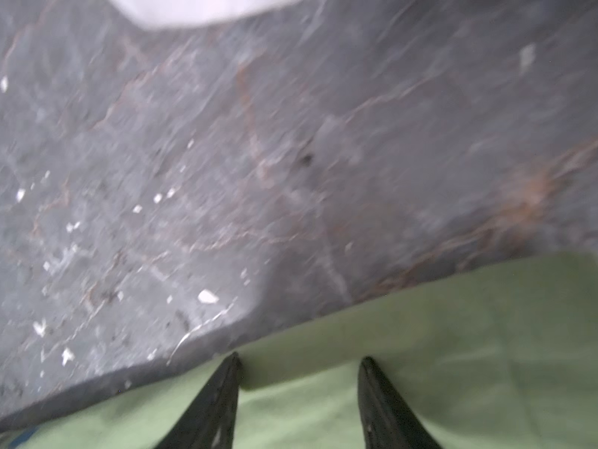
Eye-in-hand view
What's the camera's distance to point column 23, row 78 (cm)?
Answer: 12.3 cm from the camera.
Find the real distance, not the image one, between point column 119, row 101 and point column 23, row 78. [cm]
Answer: That's roughly 5.9 cm.
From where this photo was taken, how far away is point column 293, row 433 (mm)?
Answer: Close to 107 mm.
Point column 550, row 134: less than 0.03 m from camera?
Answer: No.
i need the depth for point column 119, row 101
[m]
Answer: I'd say 0.110 m.
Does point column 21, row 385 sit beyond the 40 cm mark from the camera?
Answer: No.
